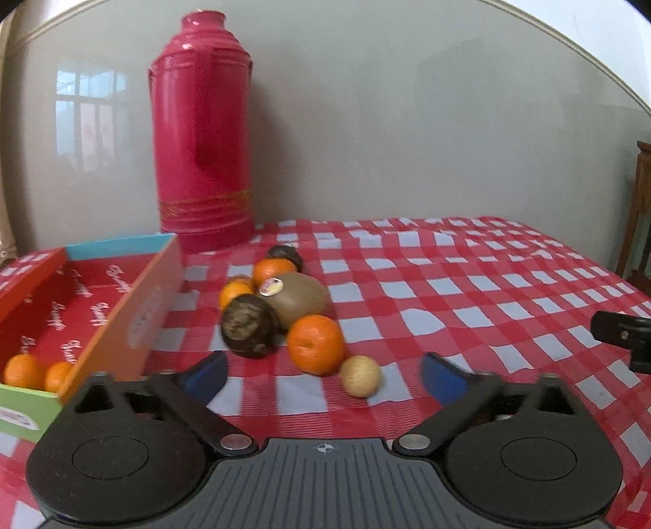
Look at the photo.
> Which has the lower depth value, point (538,183) or point (175,446)?
point (175,446)
> please estimate depth for point (427,414)
167 mm
> If I'm looking through this camera, how far away is point (137,123)?
426 mm
> Can you tell how far point (185,55) is from the camera?
273 mm
> Measure the straight-line distance from point (343,319) to point (538,183).
671 mm
> Say which is nearer to the lens: point (253,167) or point (343,319).
point (343,319)
